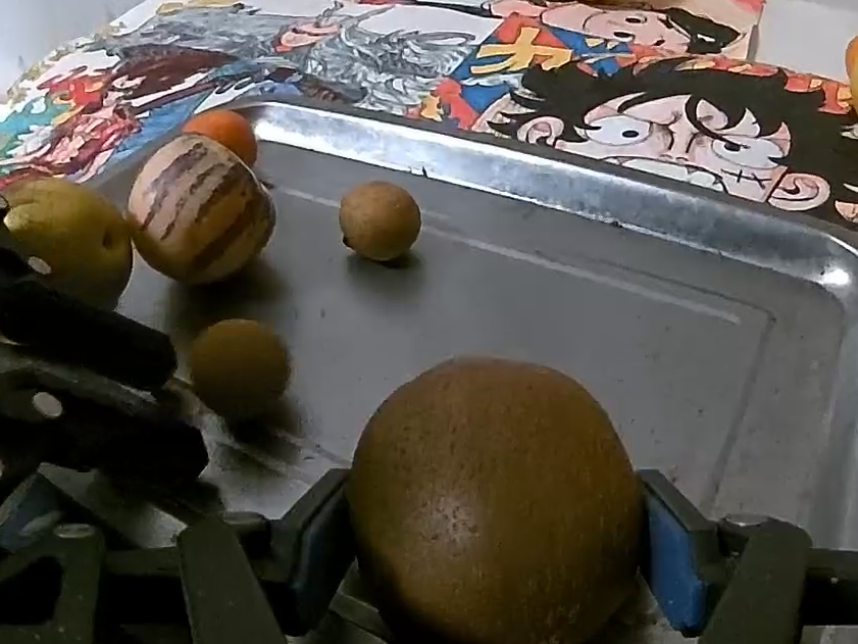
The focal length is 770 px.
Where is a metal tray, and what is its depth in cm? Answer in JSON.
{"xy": [743, 343], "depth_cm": 22.8}
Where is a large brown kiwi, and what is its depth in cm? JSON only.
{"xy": [494, 491], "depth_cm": 11.2}
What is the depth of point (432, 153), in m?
0.303
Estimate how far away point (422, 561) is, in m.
0.110
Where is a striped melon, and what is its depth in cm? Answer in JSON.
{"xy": [199, 214], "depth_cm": 22.4}
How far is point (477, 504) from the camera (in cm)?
11.1
